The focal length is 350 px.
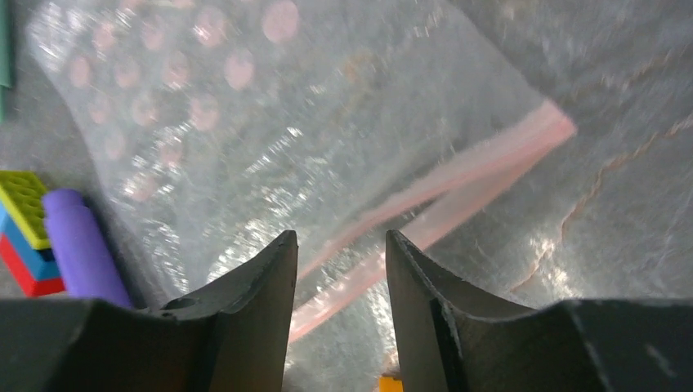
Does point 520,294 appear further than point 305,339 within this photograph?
No

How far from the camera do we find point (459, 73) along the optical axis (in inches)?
6.83

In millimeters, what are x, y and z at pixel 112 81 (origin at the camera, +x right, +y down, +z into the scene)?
(-186, -93, 280)

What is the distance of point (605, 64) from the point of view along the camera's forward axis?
150 mm

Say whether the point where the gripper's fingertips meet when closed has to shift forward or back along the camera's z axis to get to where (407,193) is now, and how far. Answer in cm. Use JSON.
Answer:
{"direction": "forward", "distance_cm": 3.5}

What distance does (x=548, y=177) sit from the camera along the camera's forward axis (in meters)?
0.158

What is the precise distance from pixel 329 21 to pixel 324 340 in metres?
0.185

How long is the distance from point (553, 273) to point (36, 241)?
1.155ft

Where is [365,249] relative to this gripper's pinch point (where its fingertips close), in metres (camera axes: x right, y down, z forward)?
(0.013, 0.012, 0.045)

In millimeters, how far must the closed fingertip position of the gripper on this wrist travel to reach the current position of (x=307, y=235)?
63

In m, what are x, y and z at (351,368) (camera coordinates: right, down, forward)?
(0.004, 0.097, 0.198)

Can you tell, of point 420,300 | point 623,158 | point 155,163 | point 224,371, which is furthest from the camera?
point 155,163

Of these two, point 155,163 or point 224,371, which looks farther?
point 155,163

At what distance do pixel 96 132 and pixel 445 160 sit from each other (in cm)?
28.0

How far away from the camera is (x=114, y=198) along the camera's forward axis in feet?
0.920

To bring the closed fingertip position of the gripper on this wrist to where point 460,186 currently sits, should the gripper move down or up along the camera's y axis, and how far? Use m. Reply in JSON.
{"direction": "up", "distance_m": 0.022}

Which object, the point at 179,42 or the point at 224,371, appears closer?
the point at 224,371

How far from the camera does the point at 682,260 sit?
0.140 m

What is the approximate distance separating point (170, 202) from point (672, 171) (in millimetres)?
282

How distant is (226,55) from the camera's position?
233 millimetres

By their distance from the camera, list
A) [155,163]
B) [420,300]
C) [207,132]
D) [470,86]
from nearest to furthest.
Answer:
[420,300] < [470,86] < [207,132] < [155,163]

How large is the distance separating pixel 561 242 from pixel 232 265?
0.616 ft

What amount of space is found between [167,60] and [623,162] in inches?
11.11

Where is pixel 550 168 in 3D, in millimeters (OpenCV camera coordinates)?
(93, -13, 158)

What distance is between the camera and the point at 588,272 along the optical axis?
0.500 feet

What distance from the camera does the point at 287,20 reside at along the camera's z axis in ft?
0.701

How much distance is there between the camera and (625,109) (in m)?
0.147
